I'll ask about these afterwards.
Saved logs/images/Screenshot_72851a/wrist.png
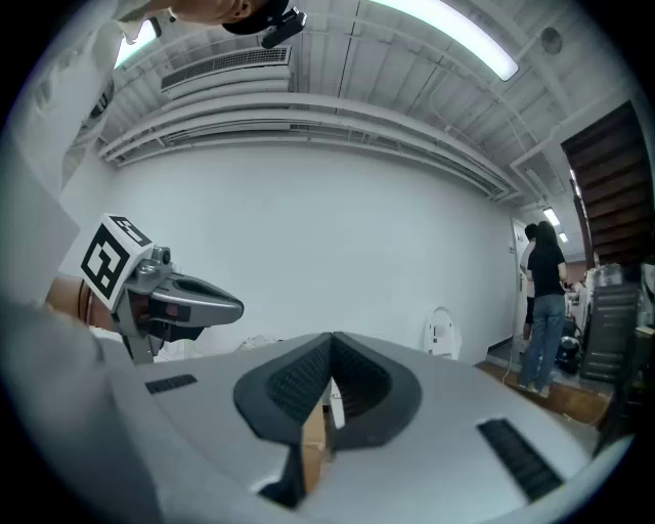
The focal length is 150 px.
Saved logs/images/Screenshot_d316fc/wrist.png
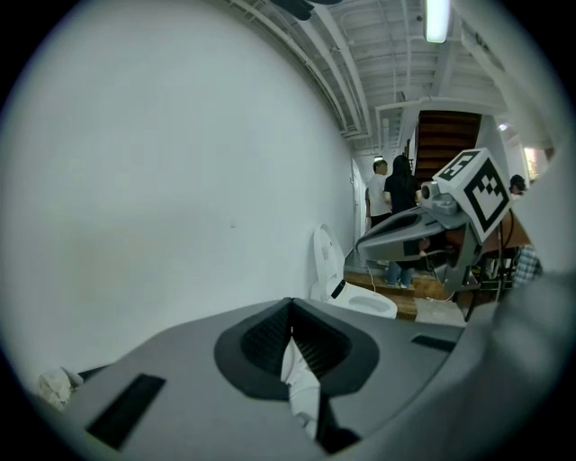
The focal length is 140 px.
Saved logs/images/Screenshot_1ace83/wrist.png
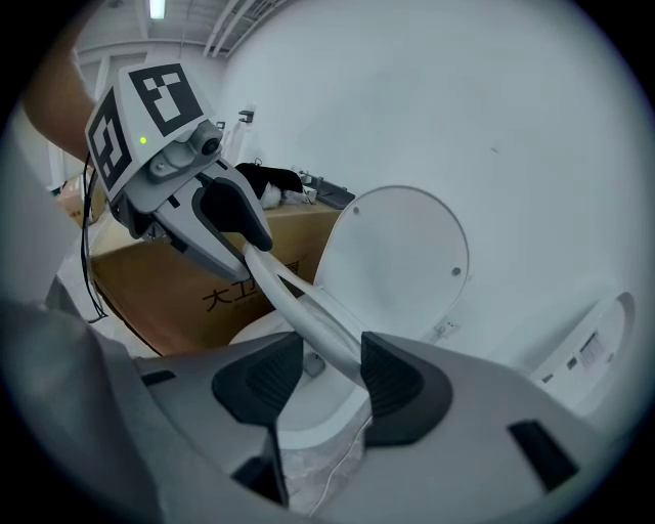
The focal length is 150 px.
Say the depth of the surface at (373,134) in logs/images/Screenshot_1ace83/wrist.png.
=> 51cm
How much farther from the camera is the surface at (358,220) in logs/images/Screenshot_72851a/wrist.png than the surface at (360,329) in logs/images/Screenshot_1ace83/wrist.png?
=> 91cm
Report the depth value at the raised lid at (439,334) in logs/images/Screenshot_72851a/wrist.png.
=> 118cm
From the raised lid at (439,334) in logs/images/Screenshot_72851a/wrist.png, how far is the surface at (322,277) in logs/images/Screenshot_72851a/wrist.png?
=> 122cm
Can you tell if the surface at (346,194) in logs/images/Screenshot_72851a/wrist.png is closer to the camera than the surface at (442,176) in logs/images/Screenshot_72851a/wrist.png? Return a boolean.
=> true
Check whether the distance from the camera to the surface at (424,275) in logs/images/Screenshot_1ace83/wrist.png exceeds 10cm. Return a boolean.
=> true
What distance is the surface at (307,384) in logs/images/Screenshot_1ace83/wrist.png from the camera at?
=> 45cm
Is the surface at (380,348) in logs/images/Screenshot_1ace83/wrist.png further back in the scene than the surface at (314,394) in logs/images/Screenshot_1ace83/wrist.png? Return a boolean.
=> false
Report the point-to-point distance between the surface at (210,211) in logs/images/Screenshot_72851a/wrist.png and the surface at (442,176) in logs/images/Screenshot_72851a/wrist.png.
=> 270cm
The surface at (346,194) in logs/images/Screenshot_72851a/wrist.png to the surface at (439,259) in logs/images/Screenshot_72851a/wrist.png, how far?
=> 115cm
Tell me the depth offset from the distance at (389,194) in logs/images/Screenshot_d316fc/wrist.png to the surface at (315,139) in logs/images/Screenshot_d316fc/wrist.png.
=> -25cm
